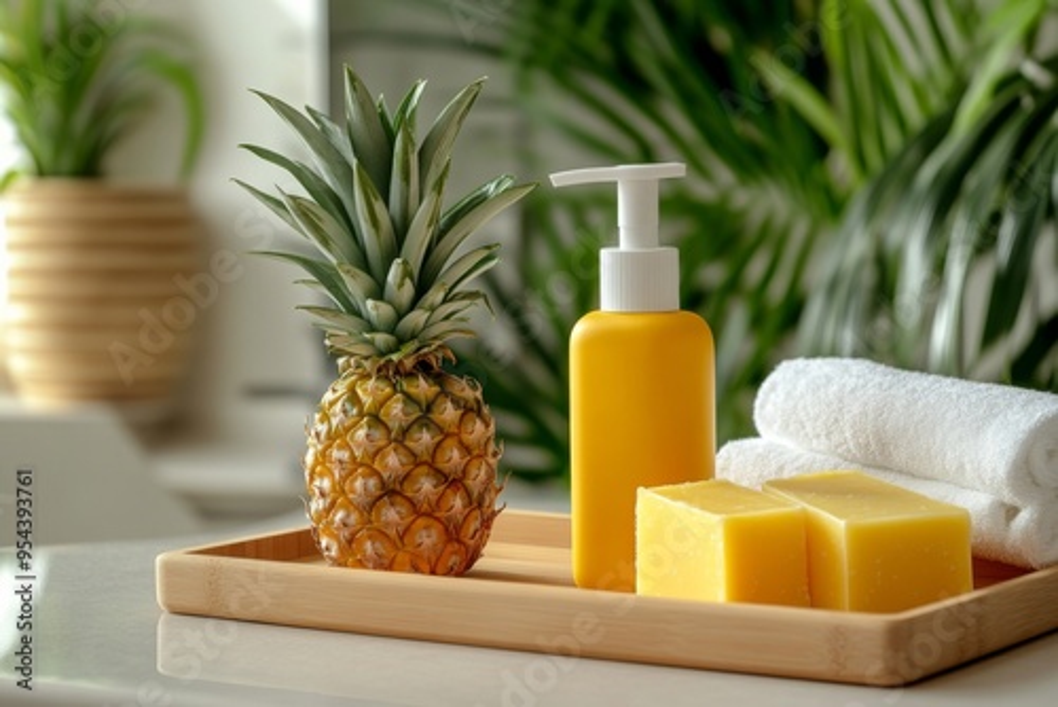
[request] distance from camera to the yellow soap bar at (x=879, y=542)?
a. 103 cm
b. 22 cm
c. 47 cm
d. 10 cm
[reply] a.
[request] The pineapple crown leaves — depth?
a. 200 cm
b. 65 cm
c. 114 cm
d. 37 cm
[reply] c.
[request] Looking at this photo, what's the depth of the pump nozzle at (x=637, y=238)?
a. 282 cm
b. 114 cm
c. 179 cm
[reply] b.
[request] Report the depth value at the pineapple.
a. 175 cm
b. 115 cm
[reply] b.
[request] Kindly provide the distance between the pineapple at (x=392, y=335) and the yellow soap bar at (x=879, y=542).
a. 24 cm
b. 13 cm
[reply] a.
